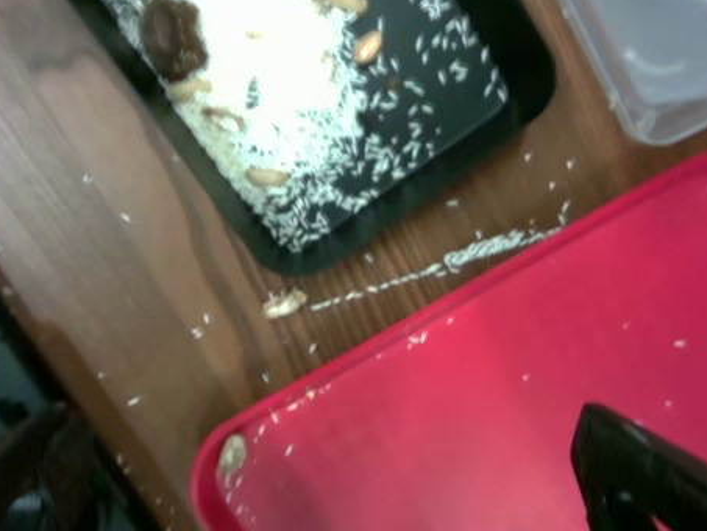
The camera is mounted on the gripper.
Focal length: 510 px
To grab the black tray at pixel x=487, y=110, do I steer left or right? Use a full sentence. For alignment with the black tray, the direction of travel is right.
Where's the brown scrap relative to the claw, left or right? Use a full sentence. The brown scrap is positioned to the gripper's left.
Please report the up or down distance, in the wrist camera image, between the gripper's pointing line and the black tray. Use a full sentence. From the hand camera's perspective, the black tray is offset from the gripper centerline by 1.5 centimeters up.
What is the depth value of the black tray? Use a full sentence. The black tray lies at roughly 29.9 centimeters from the camera.
